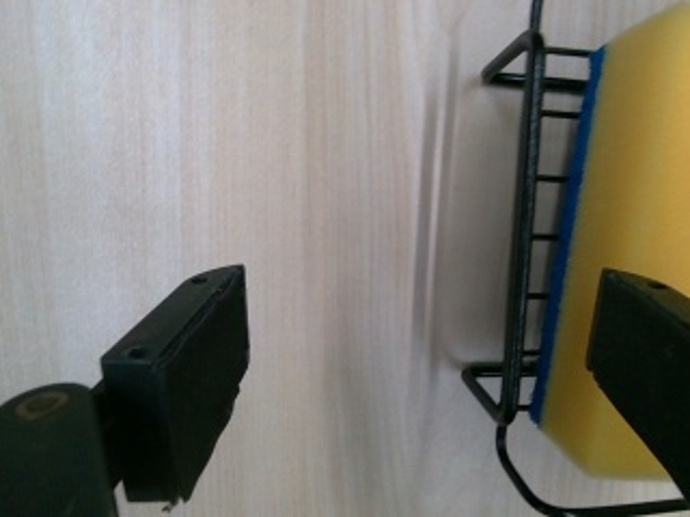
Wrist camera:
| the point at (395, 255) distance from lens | 6.6 inches |
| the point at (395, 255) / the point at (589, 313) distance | 2.7 inches |
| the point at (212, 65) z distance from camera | 6.1 inches |
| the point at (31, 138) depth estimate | 6.0 inches |
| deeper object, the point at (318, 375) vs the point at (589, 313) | the point at (318, 375) |
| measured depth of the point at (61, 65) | 5.9 inches |
